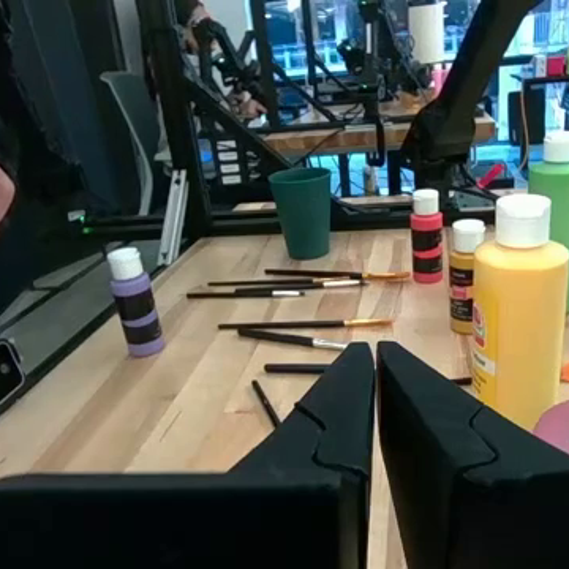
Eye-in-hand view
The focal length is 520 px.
Compute the distance along the gripper's forward axis from the finger tips to the purple bottle @ (131, 282).
A: 51.6 cm B: 33.2 cm
Answer: B
Gripper needs to go left or right to reach the tall yellow bottle @ (520, 263)?
A: right B: left
Answer: A
Where is the purple bottle @ (131, 282) left-right relative to the gripper fingers, and how far?
A: 19.2 cm to the right B: 19.2 cm to the left
Answer: B
How far must you still advance to be level with the tall yellow bottle @ (520, 263)?
A: 9.1 cm B: 25.1 cm C: 15.1 cm
Answer: C
